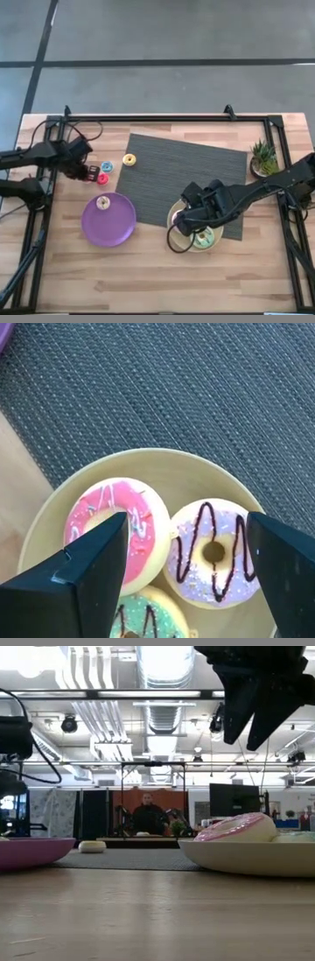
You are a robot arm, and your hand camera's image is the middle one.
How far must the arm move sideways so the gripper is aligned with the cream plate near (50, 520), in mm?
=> left by 100 millimetres
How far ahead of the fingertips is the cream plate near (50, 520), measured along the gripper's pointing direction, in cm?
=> 9.6 centimetres
